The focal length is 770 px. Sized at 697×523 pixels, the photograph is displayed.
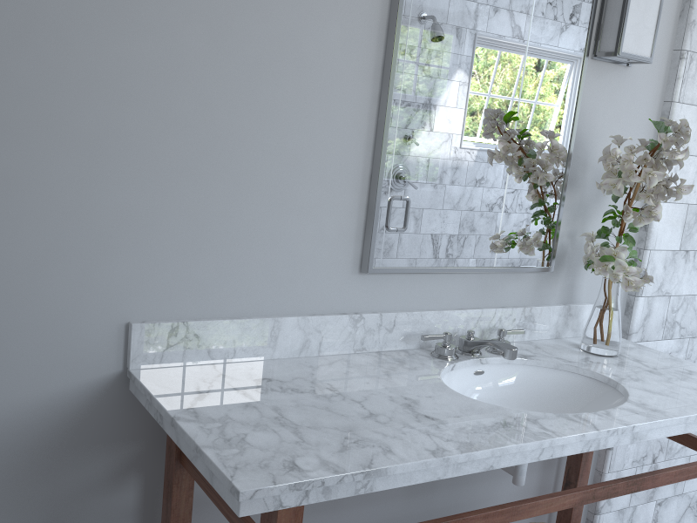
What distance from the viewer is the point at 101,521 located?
1808 mm

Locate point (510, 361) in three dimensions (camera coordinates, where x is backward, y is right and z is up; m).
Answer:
(-2.21, 0.46, -0.29)

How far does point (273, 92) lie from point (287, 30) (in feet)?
0.47

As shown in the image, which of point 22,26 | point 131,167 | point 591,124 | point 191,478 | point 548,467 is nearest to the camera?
point 22,26

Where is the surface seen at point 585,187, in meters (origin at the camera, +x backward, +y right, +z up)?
(-2.44, 0.74, 0.23)

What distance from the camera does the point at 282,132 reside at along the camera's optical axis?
6.09 feet

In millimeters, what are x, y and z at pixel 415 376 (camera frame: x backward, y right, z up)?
(-1940, 168, -289)

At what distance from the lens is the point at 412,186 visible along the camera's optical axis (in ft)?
6.75

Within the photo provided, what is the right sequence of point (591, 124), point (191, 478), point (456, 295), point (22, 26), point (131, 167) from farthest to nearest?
1. point (591, 124)
2. point (456, 295)
3. point (191, 478)
4. point (131, 167)
5. point (22, 26)

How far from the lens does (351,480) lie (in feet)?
4.45

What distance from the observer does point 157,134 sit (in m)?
1.70

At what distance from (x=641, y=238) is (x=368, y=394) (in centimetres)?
133

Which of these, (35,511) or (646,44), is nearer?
(35,511)

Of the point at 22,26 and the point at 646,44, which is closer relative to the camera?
the point at 22,26

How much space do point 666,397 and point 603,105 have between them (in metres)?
0.93

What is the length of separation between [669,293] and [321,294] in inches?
148

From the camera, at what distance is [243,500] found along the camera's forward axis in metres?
1.24

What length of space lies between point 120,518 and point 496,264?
1235 millimetres

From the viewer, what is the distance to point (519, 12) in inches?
83.8

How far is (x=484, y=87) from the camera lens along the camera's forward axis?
212 centimetres

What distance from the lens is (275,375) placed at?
1.83 m

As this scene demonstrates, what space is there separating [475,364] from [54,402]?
1108 millimetres

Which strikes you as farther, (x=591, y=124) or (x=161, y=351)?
(x=591, y=124)
